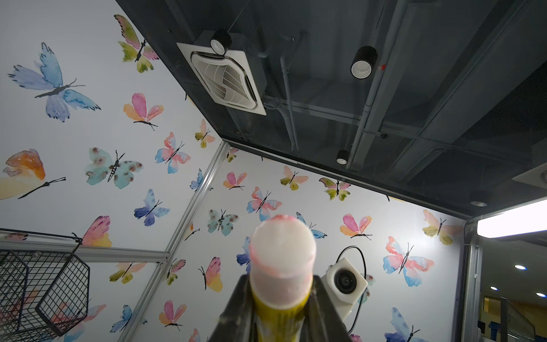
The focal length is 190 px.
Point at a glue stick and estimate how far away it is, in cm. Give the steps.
Pixel: (280, 303)
Opposite edges: (249, 278), (312, 278)
Size in pixels = 312 - 249 = 63 px
Physical size ~ 2.0 cm
Distance = focal length * physical size / size in pixels = 190 * 2.0 / 63 = 6.0 cm
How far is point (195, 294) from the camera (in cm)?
73.7
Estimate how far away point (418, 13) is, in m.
1.212
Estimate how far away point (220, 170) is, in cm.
90.6
